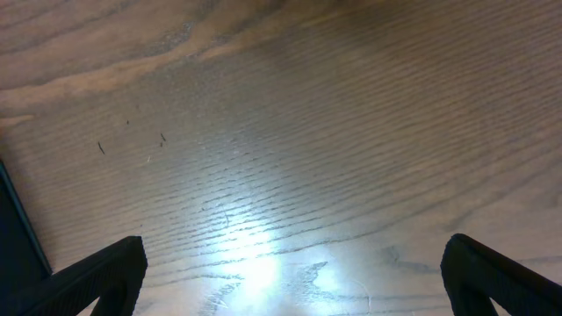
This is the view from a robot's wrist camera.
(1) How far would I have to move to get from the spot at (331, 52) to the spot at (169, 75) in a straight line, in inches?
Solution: 4.6 in
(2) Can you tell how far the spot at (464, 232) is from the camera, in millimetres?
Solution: 224 mm
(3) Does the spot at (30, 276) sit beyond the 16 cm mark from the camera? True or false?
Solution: true
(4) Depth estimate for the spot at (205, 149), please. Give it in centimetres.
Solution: 21.8 cm
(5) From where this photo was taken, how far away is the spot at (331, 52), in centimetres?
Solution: 19.7 cm
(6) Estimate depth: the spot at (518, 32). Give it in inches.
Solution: 7.4 in
